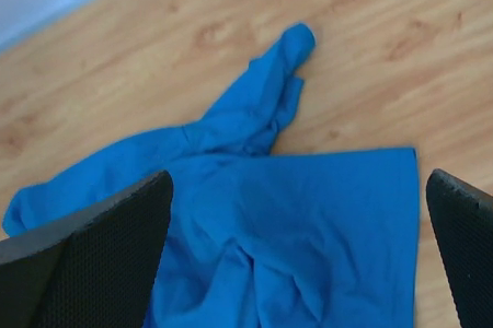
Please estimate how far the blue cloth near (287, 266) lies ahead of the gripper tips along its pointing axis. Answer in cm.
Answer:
About 5.5 cm.
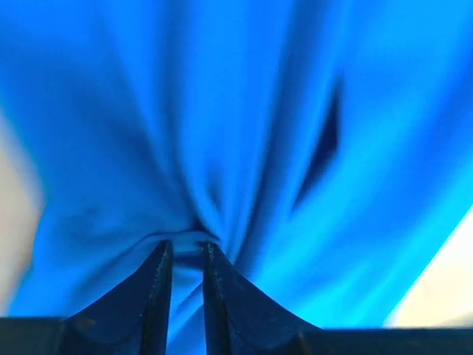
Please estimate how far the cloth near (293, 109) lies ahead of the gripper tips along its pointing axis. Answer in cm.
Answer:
About 2.2 cm.
